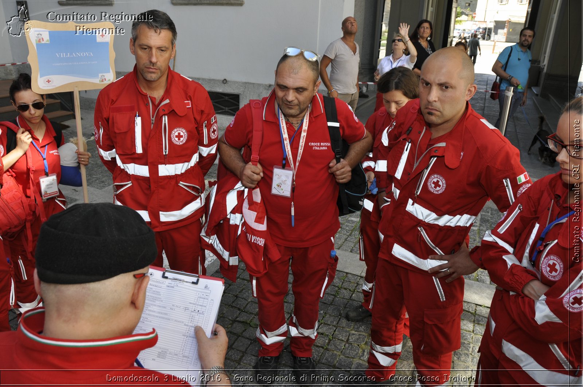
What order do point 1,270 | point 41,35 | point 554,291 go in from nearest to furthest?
point 554,291 → point 1,270 → point 41,35

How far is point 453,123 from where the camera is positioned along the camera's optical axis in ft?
8.41

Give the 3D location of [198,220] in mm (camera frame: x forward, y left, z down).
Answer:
(3389, 757, 216)

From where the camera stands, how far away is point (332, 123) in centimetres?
290

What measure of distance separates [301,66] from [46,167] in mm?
2298

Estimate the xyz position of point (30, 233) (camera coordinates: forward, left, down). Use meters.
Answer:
(3.35, 2.10, 0.32)

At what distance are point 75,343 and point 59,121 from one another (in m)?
10.2

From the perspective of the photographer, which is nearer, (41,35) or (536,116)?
(41,35)

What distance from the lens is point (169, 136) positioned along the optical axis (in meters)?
3.06

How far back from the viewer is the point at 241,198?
9.84ft

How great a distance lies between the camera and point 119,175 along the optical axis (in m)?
3.14

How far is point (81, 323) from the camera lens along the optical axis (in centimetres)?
131

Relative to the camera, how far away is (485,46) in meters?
47.3

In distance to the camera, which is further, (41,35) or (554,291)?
(41,35)

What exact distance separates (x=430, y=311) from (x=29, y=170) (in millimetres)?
3191

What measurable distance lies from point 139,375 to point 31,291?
2802mm

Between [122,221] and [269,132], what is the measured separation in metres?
1.61

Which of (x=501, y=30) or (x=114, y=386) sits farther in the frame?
(x=501, y=30)

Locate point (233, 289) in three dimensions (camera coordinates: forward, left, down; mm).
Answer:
(4242, 591, 979)

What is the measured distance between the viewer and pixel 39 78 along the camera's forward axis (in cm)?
333

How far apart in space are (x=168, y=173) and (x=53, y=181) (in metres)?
1.11

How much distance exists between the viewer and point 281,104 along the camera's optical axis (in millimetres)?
2795

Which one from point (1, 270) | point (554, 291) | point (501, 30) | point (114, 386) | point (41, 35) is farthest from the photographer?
point (501, 30)
